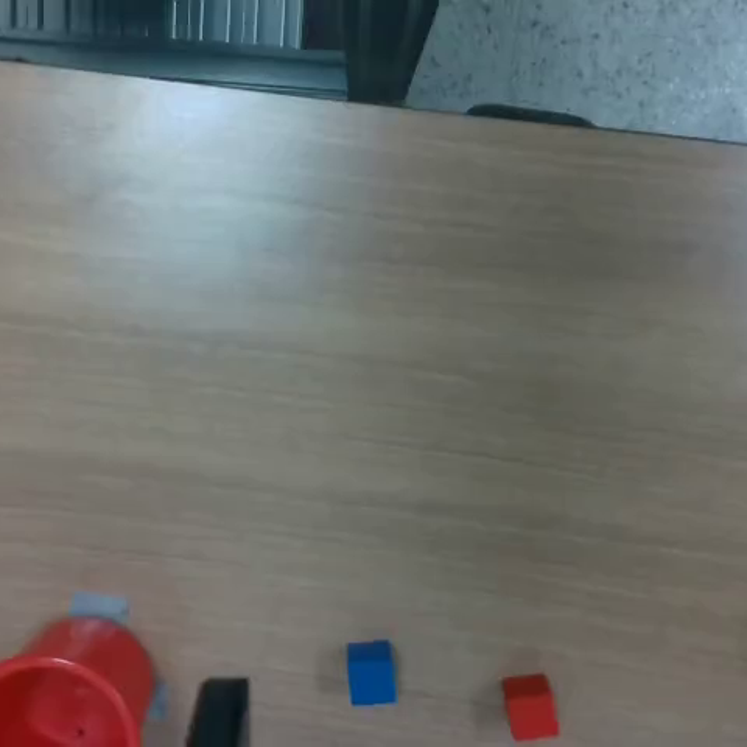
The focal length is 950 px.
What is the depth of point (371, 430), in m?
0.533
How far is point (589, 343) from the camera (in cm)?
52.1
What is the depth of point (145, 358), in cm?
53.1
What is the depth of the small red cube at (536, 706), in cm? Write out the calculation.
True size ≈ 2.7 cm
Endpoints: (505, 710), (555, 704)
Apparent size = √((555 - 505)² + (710 - 704)²) = 50 px
Distance = focal length × true size / apparent size = 950 × 2.7 / 50 = 51.3 cm
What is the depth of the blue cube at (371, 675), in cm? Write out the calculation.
True size ≈ 3.3 cm
Endpoints: (369, 643), (374, 703)
Apparent size = √((374 - 369)² + (703 - 643)²) = 60 px
Distance = focal length × true size / apparent size = 950 × 3.3 / 60 = 52.2 cm
